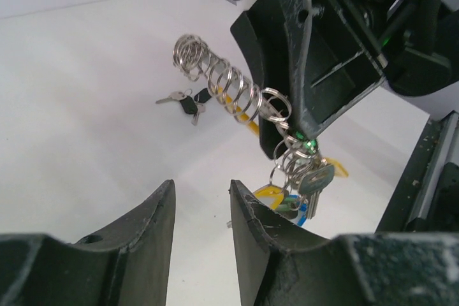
(1) To make space for a caption beside the silver key seen at (201, 106), away from the yellow tag seen at (342, 173), should the image be padded on the left or right edge?
Solution: left
(2) Which direction, left or right as seen in the image, should the yellow tag seen at (342, 173) be nudged to get it closer to the silver key seen at (201, 106)?
Solution: left
(3) Turn the image a quarter turn anticlockwise: which of the yellow tag seen at (342, 173) or the silver key seen at (201, 106) is then nearer the left-hand edge?
Solution: the silver key
